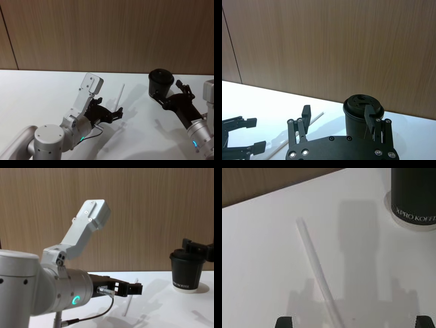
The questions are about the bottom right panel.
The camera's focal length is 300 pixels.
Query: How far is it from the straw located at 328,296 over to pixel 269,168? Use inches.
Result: Approximately 8.0 in
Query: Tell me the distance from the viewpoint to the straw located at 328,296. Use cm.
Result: Approximately 27.7 cm
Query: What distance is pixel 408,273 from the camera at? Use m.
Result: Approximately 0.295 m
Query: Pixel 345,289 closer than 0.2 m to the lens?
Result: Nope
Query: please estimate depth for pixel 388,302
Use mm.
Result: Approximately 269 mm
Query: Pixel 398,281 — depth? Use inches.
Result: Approximately 11.3 in
